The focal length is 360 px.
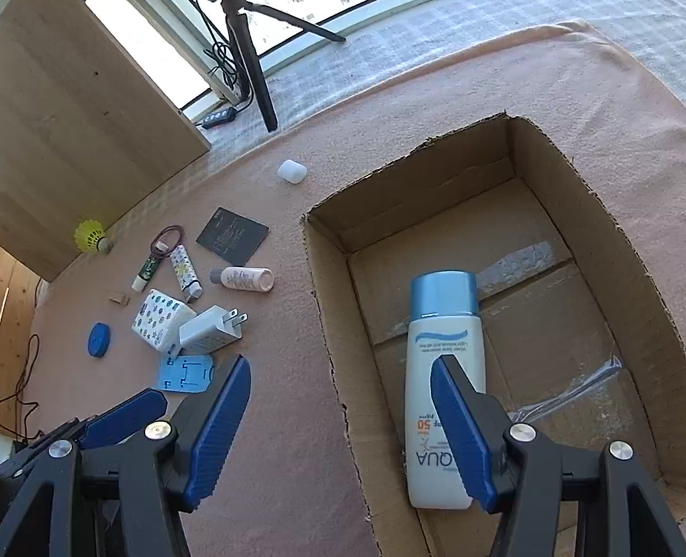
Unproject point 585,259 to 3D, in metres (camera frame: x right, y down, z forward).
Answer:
(0.154, -0.011, 0.188)

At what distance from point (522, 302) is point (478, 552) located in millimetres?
165

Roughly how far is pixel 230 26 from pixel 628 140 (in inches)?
17.88

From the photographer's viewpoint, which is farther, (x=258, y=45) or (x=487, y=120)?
(x=258, y=45)

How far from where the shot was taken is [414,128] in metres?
0.316

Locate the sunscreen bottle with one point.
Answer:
(444, 334)

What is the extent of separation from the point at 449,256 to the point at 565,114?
7.05 inches

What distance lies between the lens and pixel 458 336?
0.635 ft

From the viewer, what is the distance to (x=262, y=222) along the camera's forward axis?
35.3 centimetres

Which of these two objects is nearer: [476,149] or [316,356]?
[476,149]

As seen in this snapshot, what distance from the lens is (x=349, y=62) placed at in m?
0.417

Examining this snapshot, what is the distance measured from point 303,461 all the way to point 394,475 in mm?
80

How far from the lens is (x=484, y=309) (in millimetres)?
222

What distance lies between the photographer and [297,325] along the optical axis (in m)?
0.287

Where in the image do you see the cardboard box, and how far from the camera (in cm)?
(332, 307), 22.0 cm

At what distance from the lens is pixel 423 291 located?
0.217 meters

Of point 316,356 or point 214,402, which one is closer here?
point 214,402

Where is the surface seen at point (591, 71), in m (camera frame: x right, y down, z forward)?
(0.252, -0.206, 0.249)

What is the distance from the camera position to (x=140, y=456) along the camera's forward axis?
0.209 ft
